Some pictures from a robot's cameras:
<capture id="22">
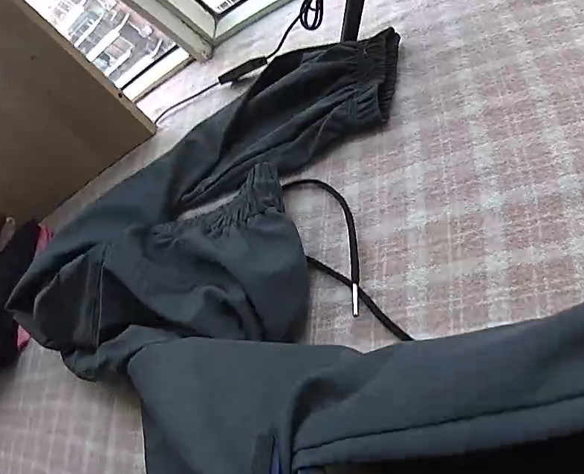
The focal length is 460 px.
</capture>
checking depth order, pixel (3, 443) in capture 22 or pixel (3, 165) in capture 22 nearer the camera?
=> Pixel (3, 443) in capture 22, it seems.
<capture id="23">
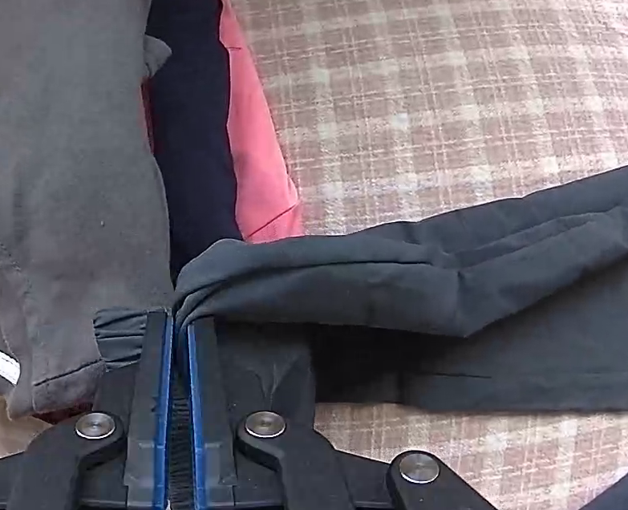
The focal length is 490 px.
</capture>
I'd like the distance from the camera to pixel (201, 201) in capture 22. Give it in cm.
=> It's 41.9 centimeters away.
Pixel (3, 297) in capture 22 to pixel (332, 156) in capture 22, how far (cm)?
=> Just about 54.8 centimeters.
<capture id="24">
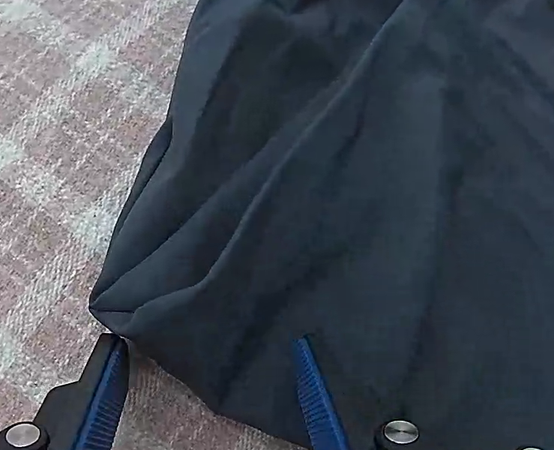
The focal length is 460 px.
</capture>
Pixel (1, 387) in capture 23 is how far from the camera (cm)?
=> Roughly 16.6 centimeters from the viewpoint.
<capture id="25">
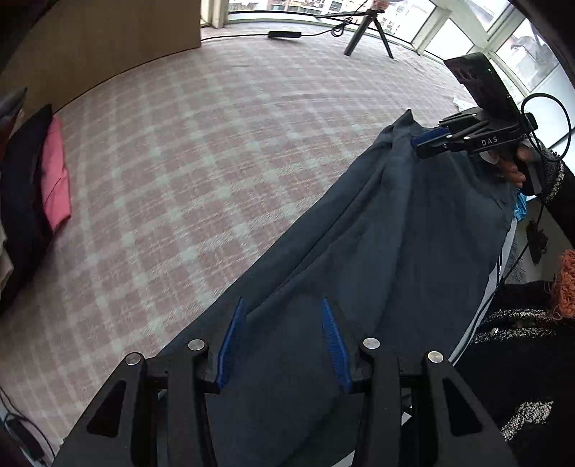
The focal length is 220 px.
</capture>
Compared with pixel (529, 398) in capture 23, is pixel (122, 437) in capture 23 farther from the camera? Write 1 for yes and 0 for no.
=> 0
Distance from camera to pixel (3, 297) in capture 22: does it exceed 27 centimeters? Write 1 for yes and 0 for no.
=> 1
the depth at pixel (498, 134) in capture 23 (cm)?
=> Its depth is about 27.2 centimeters.
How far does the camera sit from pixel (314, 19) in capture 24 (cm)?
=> Roughly 17.0 centimeters from the viewpoint.
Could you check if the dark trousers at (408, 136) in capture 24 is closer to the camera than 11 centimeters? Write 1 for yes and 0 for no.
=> 0
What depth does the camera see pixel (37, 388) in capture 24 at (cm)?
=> Close to 11.9 centimeters.
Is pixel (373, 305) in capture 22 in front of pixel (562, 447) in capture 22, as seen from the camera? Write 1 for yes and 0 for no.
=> 0
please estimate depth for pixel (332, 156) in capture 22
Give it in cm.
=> Roughly 34.1 centimeters.
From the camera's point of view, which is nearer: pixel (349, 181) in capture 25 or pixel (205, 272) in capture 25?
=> Pixel (205, 272) in capture 25 sits closer.
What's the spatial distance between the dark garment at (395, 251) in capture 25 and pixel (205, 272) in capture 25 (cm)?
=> Estimated: 16.9 centimeters.
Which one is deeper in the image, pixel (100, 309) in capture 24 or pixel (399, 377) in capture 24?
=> Pixel (399, 377) in capture 24 is the more distant one.
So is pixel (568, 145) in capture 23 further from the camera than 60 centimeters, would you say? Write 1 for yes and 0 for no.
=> 0
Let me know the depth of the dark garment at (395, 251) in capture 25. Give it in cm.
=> It's 19.0 centimeters away.
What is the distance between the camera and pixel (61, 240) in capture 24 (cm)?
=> 13.3 centimeters or so.
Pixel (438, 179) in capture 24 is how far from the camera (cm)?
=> Maybe 16.8 centimeters.
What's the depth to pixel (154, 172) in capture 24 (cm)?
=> I'd estimate 14.0 centimeters.
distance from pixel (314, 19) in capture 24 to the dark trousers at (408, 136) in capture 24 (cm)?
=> Straight line: 5.8 centimeters.
